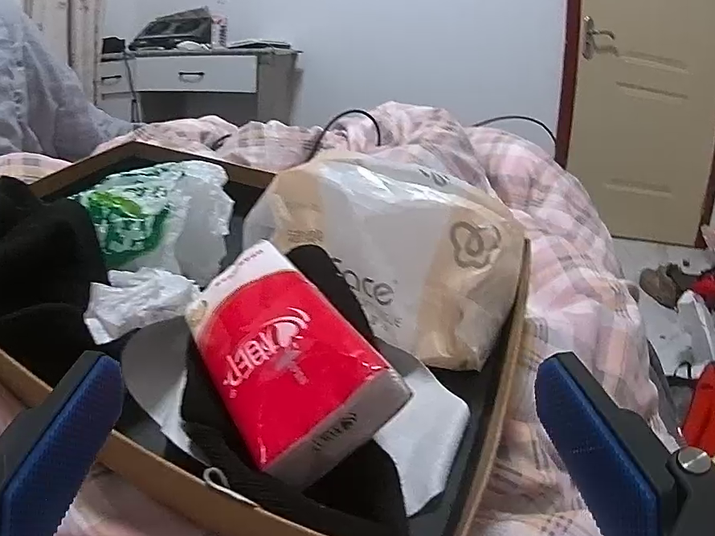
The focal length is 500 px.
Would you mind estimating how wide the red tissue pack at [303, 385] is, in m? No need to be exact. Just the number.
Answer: 0.05
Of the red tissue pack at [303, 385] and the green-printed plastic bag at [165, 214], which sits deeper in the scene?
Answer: green-printed plastic bag
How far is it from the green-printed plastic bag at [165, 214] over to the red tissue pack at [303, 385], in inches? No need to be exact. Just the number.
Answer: 5
